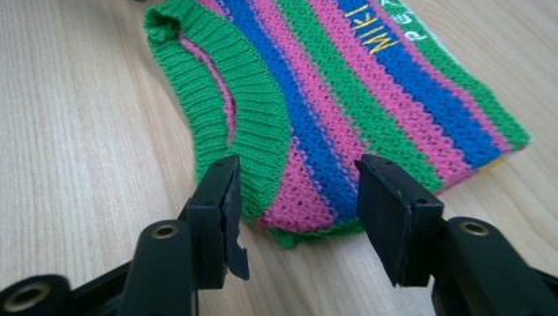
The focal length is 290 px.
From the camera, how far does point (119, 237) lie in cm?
11.2

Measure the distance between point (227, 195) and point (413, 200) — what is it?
0.045 meters

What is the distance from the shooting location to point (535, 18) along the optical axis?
0.661ft

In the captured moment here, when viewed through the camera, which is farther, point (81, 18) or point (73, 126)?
point (81, 18)

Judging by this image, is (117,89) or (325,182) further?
(117,89)

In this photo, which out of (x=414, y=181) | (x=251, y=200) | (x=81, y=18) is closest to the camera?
(x=414, y=181)

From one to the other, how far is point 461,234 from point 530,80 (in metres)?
0.170

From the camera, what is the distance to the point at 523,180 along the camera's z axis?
5.67 inches

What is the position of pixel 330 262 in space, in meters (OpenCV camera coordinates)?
(0.020, 0.041, 0.115)

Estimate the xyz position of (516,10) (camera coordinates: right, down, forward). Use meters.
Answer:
(0.165, -0.102, 0.203)

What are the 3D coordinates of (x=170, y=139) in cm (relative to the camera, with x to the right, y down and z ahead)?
(-4.9, -0.8, 13.2)

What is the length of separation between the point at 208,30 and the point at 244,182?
0.300 ft

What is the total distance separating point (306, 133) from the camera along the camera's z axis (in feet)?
0.431

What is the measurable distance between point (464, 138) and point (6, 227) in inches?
7.29

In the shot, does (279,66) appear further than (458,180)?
Yes

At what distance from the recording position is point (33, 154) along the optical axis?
123mm

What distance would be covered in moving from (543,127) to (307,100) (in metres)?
0.133

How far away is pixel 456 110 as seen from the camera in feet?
0.415

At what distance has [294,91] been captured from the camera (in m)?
0.140

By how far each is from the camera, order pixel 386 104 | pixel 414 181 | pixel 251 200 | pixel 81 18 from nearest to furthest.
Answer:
pixel 414 181
pixel 251 200
pixel 386 104
pixel 81 18

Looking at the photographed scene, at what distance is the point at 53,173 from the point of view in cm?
12.1

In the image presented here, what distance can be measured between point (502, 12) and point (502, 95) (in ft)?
0.248

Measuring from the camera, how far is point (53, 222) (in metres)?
0.112
